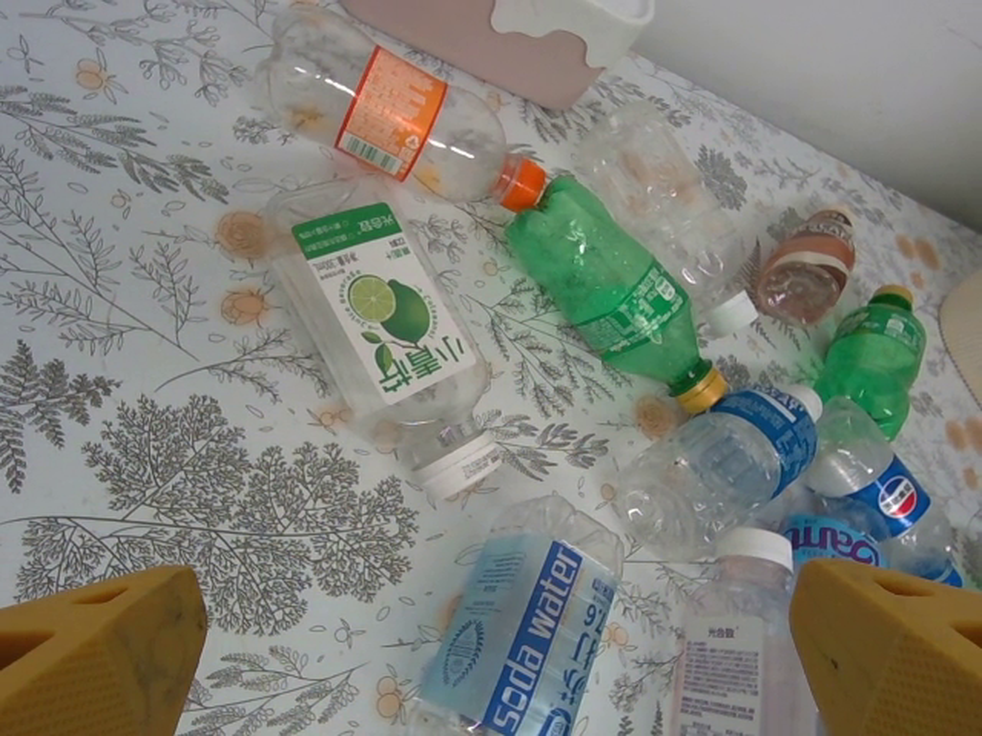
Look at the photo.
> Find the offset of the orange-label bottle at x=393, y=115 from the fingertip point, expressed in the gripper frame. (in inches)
left: 2.0in; up: 2.2in; forward: 10.3in
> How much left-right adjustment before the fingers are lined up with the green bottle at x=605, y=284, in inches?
right: 2.5in
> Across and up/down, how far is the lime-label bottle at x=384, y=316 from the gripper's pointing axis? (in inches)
left: 2.0in; down: 1.0in
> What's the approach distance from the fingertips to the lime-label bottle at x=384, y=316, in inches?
7.5in
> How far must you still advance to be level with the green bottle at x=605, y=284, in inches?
10.1in
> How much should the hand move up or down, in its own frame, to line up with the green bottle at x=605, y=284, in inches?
down: 1.2in
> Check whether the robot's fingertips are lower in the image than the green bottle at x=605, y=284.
yes
